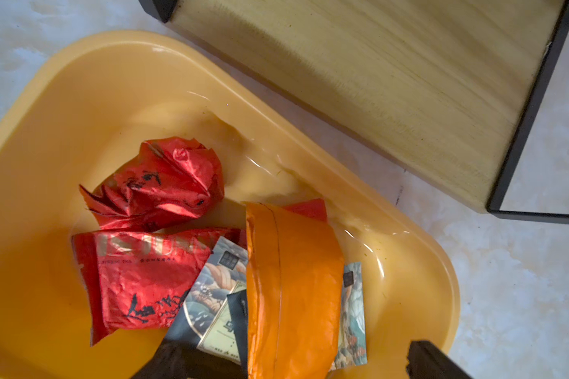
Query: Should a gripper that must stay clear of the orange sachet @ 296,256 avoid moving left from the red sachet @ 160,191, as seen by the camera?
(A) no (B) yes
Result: A
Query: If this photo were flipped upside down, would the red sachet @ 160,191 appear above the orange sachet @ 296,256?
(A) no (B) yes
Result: A
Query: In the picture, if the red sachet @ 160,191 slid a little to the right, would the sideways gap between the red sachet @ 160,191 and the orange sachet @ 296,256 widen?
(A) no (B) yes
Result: A
